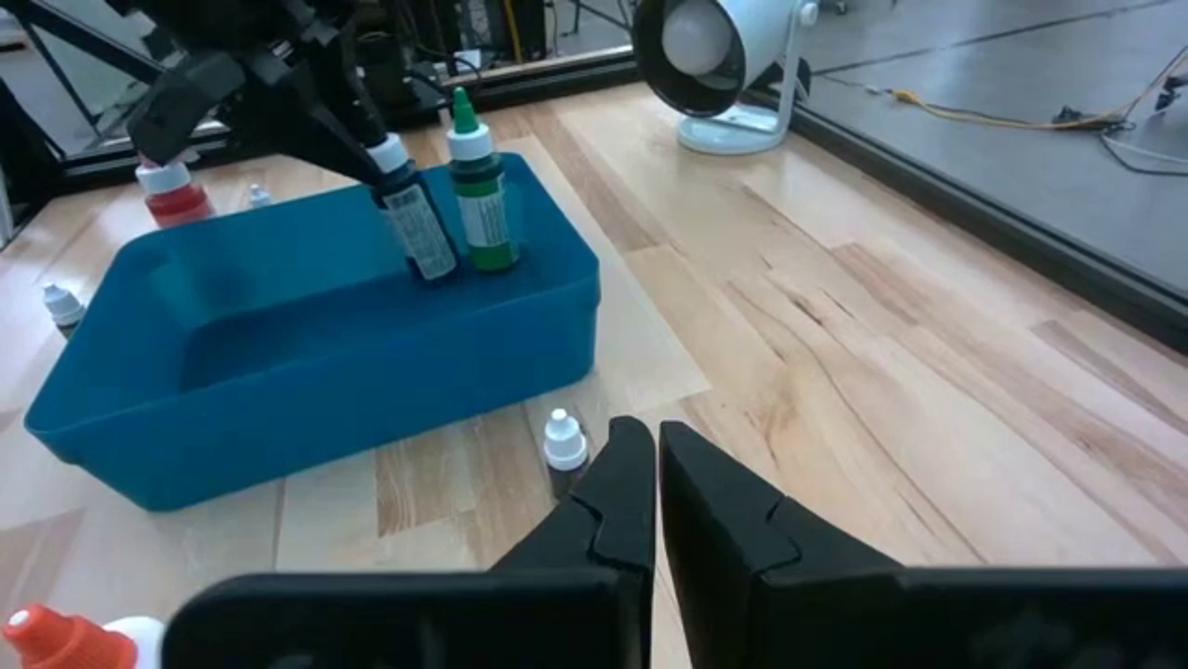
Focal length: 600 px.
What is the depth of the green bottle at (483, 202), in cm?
38.5
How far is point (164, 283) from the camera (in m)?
0.377
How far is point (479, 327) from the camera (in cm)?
27.8
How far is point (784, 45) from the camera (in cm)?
50.5
